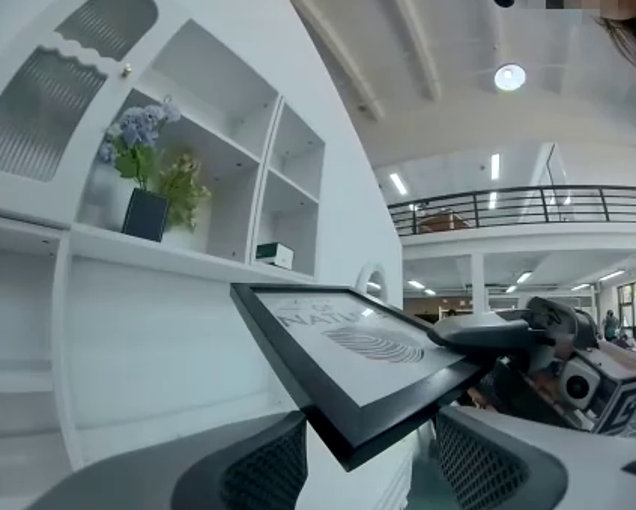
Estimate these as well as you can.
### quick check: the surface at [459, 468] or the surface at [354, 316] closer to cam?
The surface at [459, 468]

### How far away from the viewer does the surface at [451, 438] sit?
2.2 inches

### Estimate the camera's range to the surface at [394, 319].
5.5 inches

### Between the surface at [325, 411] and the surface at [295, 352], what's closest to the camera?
The surface at [325, 411]

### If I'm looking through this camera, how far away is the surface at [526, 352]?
4.0 inches

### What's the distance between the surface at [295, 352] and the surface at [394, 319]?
2.9 inches

